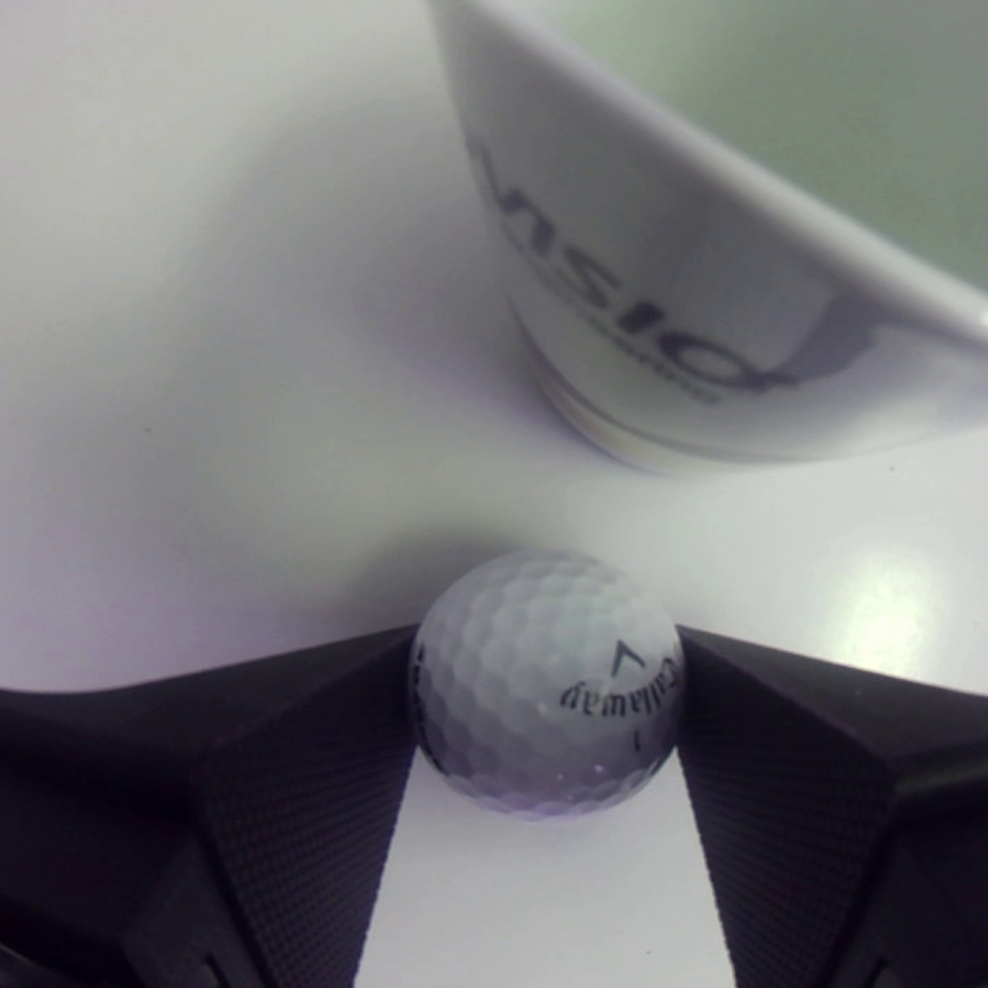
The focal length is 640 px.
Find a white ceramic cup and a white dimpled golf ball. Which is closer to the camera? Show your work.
White ceramic cup: pixel (747, 309), depth ~ 3.4 cm
White dimpled golf ball: pixel (545, 693), depth ~ 10.0 cm
Depths: 3.4 < 10.0
Answer: white ceramic cup
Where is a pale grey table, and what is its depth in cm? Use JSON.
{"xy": [34, 419], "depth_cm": 12.1}
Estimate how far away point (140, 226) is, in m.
0.128
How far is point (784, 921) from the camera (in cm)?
6.8
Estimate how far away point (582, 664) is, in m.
0.102
